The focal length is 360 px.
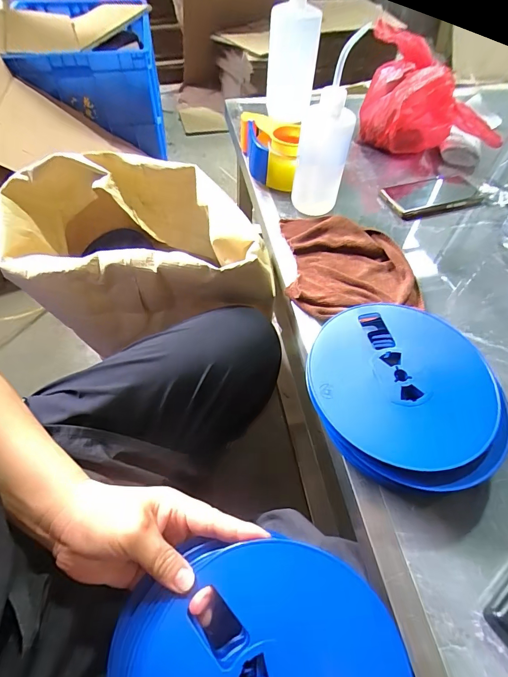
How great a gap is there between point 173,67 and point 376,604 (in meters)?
2.270

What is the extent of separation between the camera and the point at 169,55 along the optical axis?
5.785 feet

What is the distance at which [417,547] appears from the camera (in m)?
0.311

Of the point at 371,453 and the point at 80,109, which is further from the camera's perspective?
the point at 80,109

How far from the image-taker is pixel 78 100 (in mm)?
1182

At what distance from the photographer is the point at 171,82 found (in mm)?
1933

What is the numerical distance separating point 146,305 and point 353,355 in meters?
0.315

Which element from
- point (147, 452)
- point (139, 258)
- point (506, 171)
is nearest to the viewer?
point (147, 452)

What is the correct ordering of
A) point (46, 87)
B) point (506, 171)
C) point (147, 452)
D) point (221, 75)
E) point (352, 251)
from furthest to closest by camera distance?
point (221, 75) → point (46, 87) → point (506, 171) → point (352, 251) → point (147, 452)

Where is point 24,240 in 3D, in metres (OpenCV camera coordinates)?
(-0.330, -0.141, 0.518)

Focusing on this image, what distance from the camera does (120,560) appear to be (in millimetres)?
259

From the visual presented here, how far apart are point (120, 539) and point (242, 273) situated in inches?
11.92

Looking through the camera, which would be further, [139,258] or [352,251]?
[352,251]

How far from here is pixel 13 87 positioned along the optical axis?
1.029m

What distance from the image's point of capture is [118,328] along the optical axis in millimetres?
555

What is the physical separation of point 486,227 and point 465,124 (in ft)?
0.716

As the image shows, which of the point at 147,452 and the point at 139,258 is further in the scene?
the point at 139,258

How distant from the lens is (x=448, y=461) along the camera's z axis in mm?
293

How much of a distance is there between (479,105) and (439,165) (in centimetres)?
27.4

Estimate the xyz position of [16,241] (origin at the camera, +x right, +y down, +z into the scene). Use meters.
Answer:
(-0.338, -0.138, 0.513)

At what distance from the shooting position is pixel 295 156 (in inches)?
22.23

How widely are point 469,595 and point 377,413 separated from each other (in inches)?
6.29

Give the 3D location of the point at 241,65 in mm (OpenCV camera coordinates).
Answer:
(-55, -1148, 1517)
